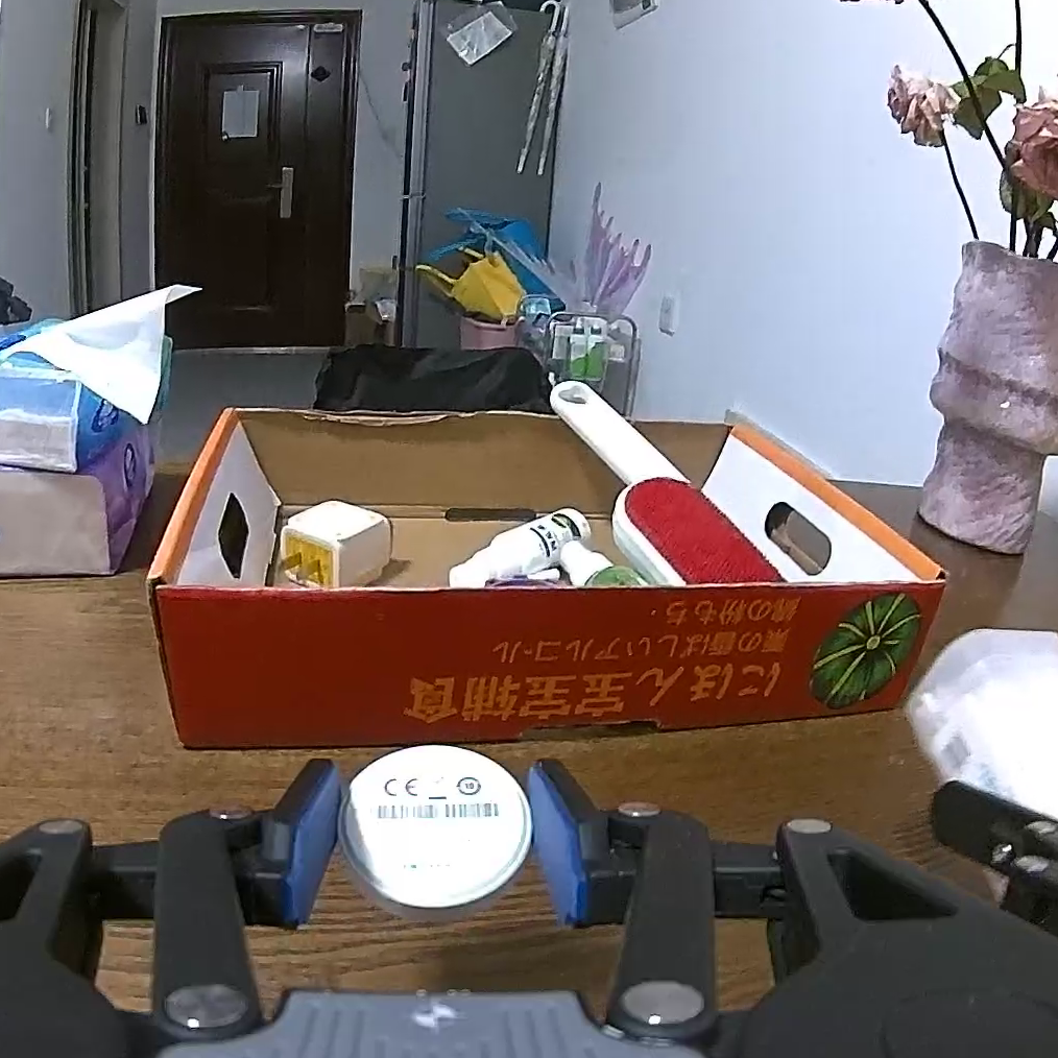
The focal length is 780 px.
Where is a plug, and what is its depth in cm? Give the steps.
Position in the image: (335, 546)
Endpoints: (279, 545), (391, 545)
Span in the image = 391 - 279 = 112 px
True span: about 5.9 cm
Distance = focal length * true span / span in the image = 780 * 5.9 / 112 = 41.1 cm
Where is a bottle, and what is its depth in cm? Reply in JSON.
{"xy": [526, 549], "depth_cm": 40.2}
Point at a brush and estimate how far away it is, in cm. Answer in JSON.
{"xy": [662, 507], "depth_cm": 38.5}
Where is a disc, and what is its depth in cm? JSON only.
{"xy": [437, 838], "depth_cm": 12.8}
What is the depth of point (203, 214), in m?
4.09
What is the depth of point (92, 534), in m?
0.39
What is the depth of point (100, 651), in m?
0.34
